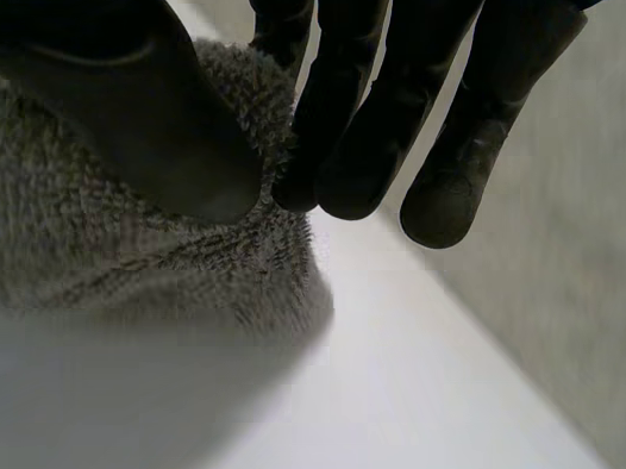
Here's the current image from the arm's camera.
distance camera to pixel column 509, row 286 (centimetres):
59.1
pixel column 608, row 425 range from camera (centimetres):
56.5
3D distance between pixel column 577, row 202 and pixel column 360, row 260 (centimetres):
26.5
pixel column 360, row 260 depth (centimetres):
51.1
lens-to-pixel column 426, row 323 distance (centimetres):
51.5
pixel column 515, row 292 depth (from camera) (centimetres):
59.0
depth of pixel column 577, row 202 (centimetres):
55.4
